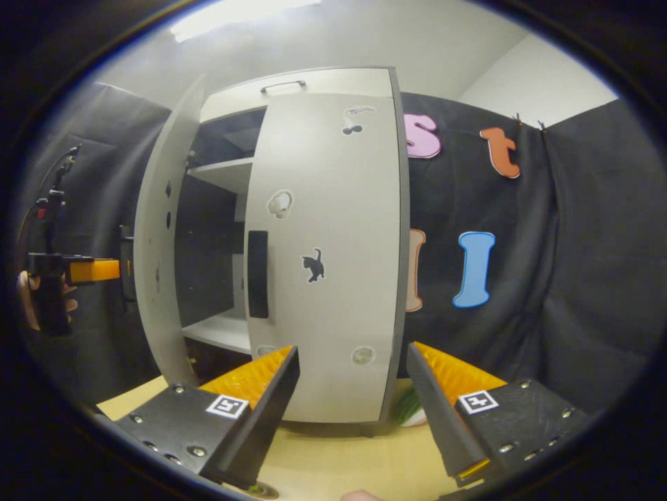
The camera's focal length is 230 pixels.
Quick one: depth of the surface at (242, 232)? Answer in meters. 0.731 meters.
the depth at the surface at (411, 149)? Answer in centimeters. 69.1 centimeters.
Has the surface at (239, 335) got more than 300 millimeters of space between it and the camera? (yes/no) Yes.
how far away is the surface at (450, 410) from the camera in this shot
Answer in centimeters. 5.8 centimeters.
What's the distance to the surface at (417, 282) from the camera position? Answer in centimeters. 71.8 centimeters.
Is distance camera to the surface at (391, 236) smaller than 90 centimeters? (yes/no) Yes.
